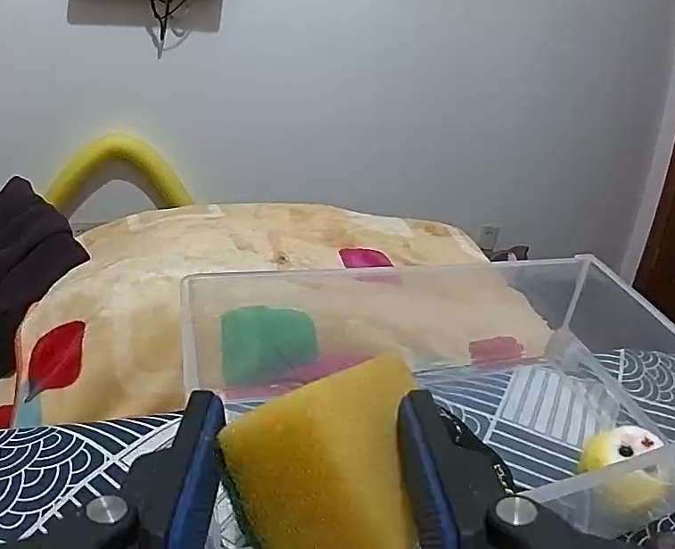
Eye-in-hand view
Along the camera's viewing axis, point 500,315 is 12.9 in out.
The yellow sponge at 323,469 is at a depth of 4.0 in.
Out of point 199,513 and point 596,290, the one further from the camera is point 596,290.
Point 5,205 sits 27.7 in from the camera.
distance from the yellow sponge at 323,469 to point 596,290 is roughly 10.8 in
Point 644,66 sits 72.8 in from the camera.
